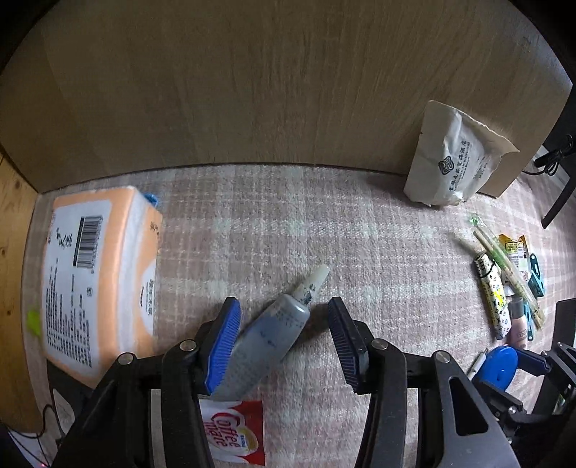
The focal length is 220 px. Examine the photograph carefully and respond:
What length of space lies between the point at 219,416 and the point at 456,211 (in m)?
0.220

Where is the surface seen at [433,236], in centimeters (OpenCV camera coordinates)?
(10.4, -0.5, 12.9)

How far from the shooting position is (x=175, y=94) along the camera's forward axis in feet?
0.285

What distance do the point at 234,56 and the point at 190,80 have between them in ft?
0.086

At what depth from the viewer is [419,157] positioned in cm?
10.9

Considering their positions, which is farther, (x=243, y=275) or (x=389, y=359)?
(x=243, y=275)

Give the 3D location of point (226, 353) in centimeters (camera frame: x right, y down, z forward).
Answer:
(-2.5, 4.7, 8.5)

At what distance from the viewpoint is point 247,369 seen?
0.101m

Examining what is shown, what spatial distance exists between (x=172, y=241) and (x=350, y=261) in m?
0.110

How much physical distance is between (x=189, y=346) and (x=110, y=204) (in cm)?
7.6

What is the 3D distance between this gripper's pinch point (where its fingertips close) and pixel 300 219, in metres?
0.050

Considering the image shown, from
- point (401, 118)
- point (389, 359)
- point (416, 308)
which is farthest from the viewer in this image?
point (416, 308)

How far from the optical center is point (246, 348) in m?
0.104

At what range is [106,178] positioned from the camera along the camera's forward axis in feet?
0.455

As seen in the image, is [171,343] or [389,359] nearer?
[389,359]

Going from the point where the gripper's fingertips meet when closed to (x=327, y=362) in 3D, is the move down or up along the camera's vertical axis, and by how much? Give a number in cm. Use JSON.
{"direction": "down", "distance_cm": 3.2}

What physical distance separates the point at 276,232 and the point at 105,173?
0.153 meters

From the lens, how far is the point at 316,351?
0.112 meters

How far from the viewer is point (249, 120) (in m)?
0.107

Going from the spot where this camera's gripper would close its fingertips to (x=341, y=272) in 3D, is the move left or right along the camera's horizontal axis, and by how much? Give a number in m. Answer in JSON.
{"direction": "right", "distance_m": 0.033}

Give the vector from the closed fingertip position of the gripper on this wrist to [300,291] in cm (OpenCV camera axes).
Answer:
(0.9, -1.0, -1.3)

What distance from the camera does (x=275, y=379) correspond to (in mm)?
108

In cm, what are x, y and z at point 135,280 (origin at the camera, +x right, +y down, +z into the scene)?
(-8.2, 2.0, 10.0)

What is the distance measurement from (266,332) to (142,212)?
0.095m

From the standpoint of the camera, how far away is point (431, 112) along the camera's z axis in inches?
3.32

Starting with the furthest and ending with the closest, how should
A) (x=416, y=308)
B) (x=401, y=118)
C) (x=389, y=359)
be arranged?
(x=416, y=308)
(x=401, y=118)
(x=389, y=359)

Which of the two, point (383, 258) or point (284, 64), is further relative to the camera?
point (383, 258)
